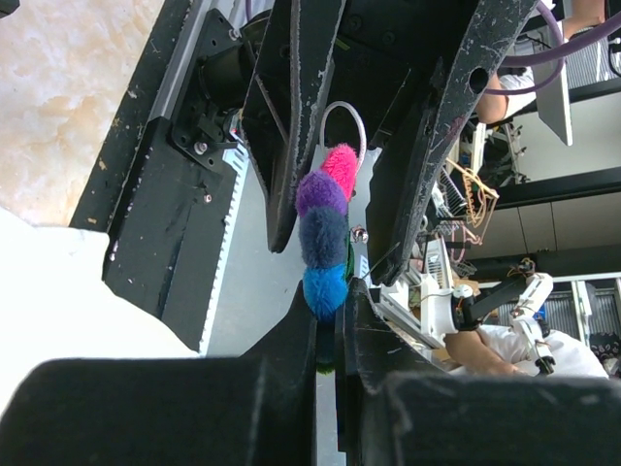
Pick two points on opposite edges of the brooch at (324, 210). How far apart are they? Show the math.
Physical span ≈ 1.6 cm
Edges: (296, 207), (346, 214)
Span in pixels = √((346 − 296)² + (214 − 207)²) = 50 px
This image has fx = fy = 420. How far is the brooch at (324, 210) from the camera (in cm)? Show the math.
Distance from the camera = focal length × physical span / span in pixels = 420 × 1.6 / 50 = 13.4 cm
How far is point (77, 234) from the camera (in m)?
0.313
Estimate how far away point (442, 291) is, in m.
1.050
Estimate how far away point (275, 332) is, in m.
0.098
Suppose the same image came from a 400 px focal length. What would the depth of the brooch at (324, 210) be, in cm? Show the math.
Distance from the camera = focal length × physical span / span in pixels = 400 × 1.6 / 50 = 12.8 cm
